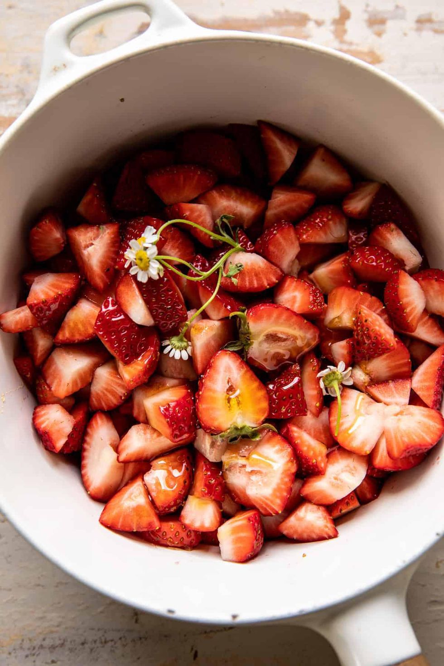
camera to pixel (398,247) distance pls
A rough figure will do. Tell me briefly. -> From where the picture was taken, pixel (398,247) is about 0.45 meters away.
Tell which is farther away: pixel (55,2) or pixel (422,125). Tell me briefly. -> Measured from the camera, the farther of pixel (55,2) and pixel (422,125) is pixel (55,2).
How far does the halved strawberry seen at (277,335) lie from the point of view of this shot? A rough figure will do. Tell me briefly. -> The range from the camera to the halved strawberry seen at (277,335) is 0.45 meters.
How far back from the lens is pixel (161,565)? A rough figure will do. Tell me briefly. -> In this image, the depth of pixel (161,565) is roughly 0.43 meters.
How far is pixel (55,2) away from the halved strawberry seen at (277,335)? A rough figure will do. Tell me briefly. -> The real-world distance between pixel (55,2) and the halved strawberry seen at (277,335) is approximately 0.23 meters.
